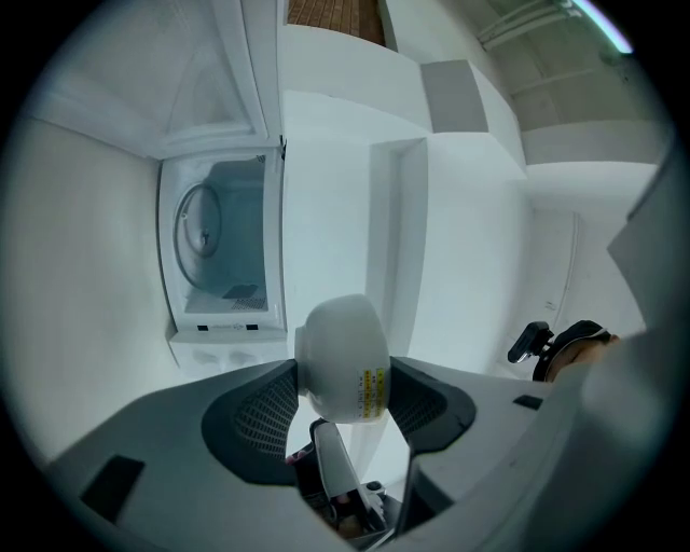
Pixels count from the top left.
Identify the one closer to the camera: the spot at (457,222) or the spot at (318,360). Use a full sentence.
Between the spot at (457,222) and the spot at (318,360), the lens is nearest to the spot at (318,360).
Which is at a greater distance from the camera, the spot at (265,305) or the spot at (356,308)? Use a full sentence.
Ranking the spot at (265,305) and the spot at (356,308) by depth, the farther comes out as the spot at (265,305).
Need to know how much deeper the spot at (230,325) is than the spot at (304,360). In centimeters, please. Use a full sentence.
The depth of the spot at (230,325) minus the depth of the spot at (304,360) comes out to 17.1 cm.
Estimate how far from the lens the spot at (276,224) is. In centimeters, please. Use a full sentence.
The spot at (276,224) sits 24.5 cm from the camera.
